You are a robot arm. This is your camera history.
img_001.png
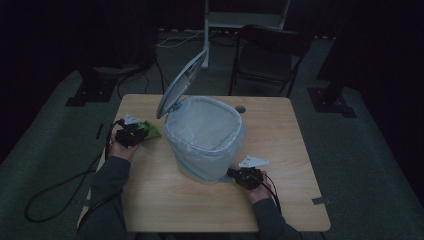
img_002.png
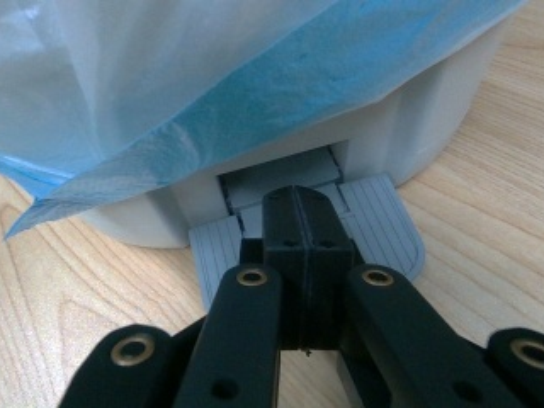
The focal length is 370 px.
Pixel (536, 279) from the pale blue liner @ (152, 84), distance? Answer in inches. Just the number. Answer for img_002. 4.7
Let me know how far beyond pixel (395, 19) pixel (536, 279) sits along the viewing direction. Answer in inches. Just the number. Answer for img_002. 1.9
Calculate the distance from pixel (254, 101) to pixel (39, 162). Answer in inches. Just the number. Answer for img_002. 1.8
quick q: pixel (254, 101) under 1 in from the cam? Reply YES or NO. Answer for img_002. NO
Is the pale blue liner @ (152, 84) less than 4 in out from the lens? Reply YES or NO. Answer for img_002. YES
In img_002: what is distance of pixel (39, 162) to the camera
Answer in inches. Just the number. 2.8
